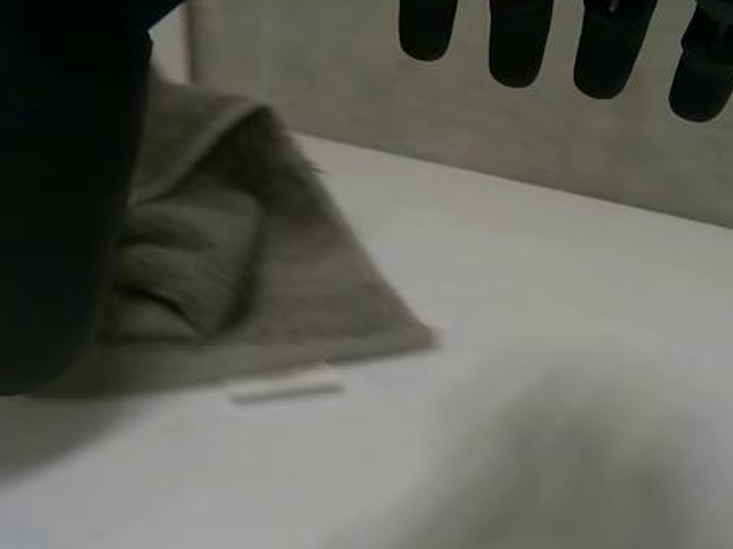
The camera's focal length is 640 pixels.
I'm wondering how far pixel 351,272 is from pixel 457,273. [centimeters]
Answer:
6.6 cm
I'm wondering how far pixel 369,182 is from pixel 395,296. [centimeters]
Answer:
25.7 cm
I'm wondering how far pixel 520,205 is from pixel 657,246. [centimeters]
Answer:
12.3 cm
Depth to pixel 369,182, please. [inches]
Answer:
23.5 in
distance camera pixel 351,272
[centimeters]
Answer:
38.3 cm
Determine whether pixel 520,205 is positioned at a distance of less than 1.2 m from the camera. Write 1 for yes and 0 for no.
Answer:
1
